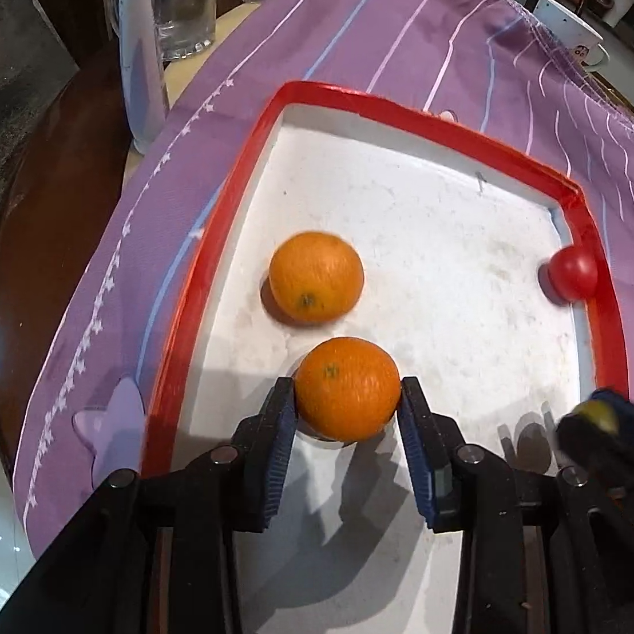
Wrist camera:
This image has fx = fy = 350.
Work out the camera-relative left/right, up/down and forward/back move that takes the white cup @ <573, 32> to the spot where the orange @ <348, 381> is. I need it in mm. Roughly is fine. Count left and down and forward as positive. Answer: (+284, +356, -170)
The red tomato @ <573, 268> is the destination. Which way should the orange @ <348, 381> be pushed: left or right? Answer: right
To head to the red tomato @ <573, 268>, should the white cup move down or up in the image? Answer: down
Given a maximum jaw aperture of 20mm, is the orange @ <348, 381> narrow enough to be grasped between the jaws? Return a boolean. Answer: False
If the orange @ <348, 381> is the reference, is the red tomato @ <573, 268> farther from the camera or closer? Answer: farther
